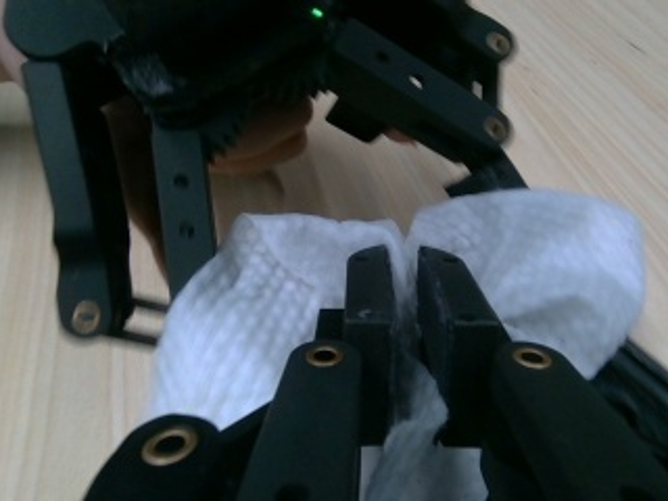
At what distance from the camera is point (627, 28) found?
0.237 meters

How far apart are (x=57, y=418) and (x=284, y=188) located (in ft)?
0.374

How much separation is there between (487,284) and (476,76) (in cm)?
6.1

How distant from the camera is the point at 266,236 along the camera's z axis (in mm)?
94

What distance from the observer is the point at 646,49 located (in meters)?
0.223

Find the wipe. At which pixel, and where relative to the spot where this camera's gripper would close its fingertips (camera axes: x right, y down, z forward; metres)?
(541, 259), offset (0.029, -0.005, -0.020)

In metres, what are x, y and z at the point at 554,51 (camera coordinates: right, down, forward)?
(0.116, -0.105, 0.232)

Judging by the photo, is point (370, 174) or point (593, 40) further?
point (593, 40)

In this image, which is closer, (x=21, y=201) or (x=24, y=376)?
(x=24, y=376)

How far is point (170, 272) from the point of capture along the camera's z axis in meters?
0.095

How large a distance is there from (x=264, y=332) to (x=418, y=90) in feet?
0.216

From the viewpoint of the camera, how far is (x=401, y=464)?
80mm

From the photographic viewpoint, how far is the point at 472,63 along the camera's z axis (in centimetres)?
11.7

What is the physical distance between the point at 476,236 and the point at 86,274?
0.081 m

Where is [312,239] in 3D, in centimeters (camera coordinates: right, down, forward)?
(-0.4, -0.2, 9.4)

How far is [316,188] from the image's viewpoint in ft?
0.632

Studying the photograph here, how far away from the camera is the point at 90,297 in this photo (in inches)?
3.69

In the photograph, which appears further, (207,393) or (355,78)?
(355,78)
